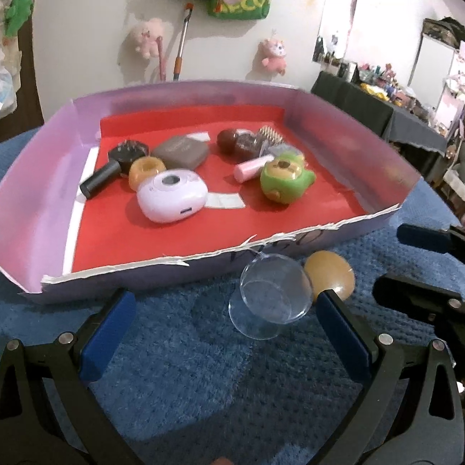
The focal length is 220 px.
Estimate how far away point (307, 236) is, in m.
0.12
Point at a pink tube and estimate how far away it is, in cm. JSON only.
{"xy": [250, 169], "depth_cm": 19.6}
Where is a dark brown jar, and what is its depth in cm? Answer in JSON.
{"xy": [228, 141], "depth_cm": 22.5}
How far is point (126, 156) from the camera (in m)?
0.19
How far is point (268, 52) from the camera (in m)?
0.98
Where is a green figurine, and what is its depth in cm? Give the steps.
Pixel: (285, 178)
Endpoints: (272, 161), (299, 198)
Size in pixels = √((299 − 272)² + (198 − 161)²) = 46 px
True size ≈ 3.8 cm
Distance from the camera = focal length × true size / size in pixels = 220 × 3.8 / 46 = 18.2 cm
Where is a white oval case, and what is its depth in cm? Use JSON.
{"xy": [172, 196], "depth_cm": 14.8}
